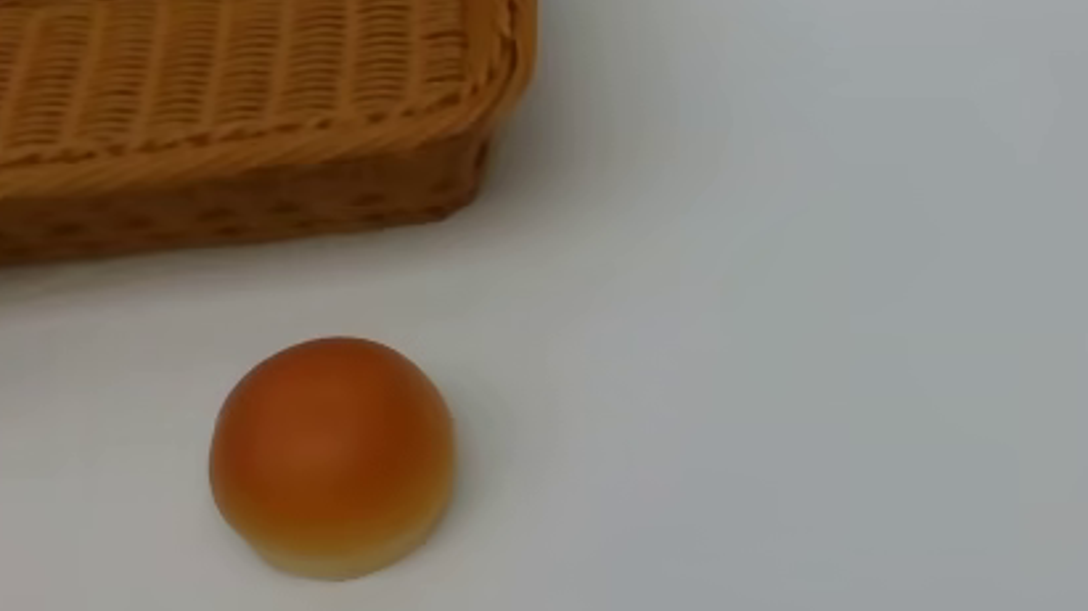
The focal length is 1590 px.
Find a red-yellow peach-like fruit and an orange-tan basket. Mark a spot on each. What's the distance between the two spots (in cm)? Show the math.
Red-yellow peach-like fruit: at (332, 456), depth ≈ 42.2 cm
Orange-tan basket: at (178, 173), depth ≈ 47.7 cm
Gap in the image plane ≈ 9.8 cm
Depth gap = 47.7 − 42.2 = 5.5 cm
Total distance = √(gap in the image plane² + depth gap²) = √(9.8² + 5.5²) = 11.2 cm
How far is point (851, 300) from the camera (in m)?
0.502
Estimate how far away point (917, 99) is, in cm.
56.4
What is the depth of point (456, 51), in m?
0.587
